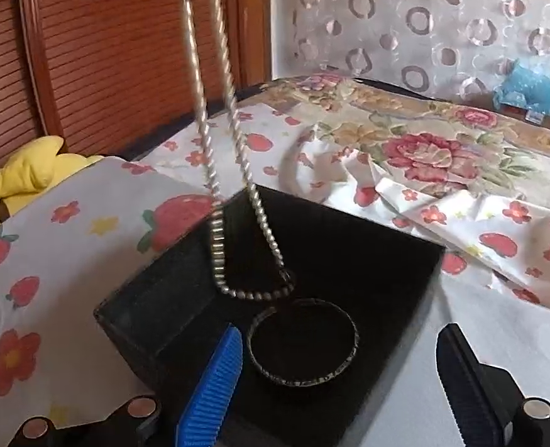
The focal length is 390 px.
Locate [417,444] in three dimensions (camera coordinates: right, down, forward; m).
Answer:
(0.064, 0.106, 0.154)

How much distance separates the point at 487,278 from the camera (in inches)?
22.58

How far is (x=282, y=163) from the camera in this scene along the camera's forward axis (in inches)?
36.16

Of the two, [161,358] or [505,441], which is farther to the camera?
[161,358]

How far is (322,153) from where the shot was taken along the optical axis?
3.091ft

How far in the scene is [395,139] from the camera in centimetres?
102.7

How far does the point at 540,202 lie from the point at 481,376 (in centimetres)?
87.6

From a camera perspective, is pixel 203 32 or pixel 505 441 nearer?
pixel 505 441

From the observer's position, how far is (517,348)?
0.185m

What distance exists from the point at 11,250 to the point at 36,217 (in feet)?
0.164

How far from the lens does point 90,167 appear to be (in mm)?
425

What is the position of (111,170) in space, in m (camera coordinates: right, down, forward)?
(-0.186, -0.059, 0.409)

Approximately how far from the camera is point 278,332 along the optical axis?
0.698ft

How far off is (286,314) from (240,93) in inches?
44.94

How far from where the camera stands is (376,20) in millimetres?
1773

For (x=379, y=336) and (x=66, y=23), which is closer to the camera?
(x=379, y=336)

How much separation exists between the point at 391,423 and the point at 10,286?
12.05 inches
